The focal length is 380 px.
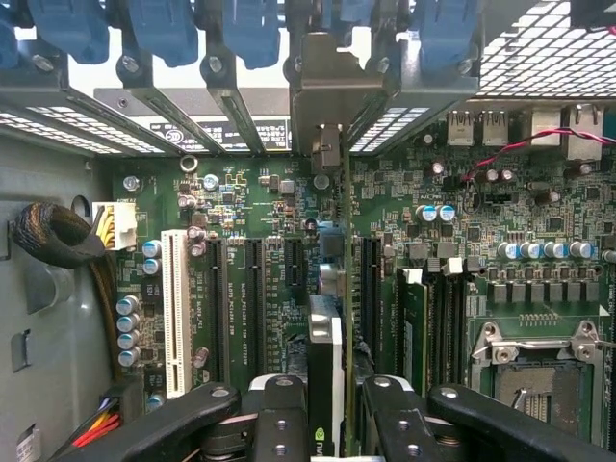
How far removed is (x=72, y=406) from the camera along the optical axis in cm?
17.4

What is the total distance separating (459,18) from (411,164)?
0.126m

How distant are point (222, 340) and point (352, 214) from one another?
0.319ft

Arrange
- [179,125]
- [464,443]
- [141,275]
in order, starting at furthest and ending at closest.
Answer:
1. [141,275]
2. [179,125]
3. [464,443]

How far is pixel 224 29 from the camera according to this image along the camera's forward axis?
0.080 meters

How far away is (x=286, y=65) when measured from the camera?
0.302 ft

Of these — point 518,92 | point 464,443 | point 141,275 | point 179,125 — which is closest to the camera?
point 464,443

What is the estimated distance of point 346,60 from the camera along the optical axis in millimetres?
92

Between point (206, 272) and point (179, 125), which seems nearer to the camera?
point (179, 125)

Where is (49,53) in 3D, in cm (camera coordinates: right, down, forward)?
(-6.1, -4.3, 8.9)

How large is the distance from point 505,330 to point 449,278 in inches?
1.92

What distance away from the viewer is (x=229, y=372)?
8.11 inches

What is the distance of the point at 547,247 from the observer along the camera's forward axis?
0.674 feet

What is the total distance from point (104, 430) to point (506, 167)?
0.240 metres

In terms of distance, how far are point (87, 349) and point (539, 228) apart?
0.245 meters

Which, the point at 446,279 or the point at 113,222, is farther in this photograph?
the point at 446,279

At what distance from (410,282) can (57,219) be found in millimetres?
159

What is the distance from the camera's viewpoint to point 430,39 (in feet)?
0.275

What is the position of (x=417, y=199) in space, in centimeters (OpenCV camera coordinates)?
(5.9, -1.9, 20.4)

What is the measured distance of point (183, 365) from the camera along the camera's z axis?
193 mm

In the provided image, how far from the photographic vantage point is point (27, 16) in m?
0.086

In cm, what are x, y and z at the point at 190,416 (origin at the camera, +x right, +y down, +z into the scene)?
(-2.7, 4.2, 8.7)

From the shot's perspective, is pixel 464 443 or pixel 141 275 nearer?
pixel 464 443
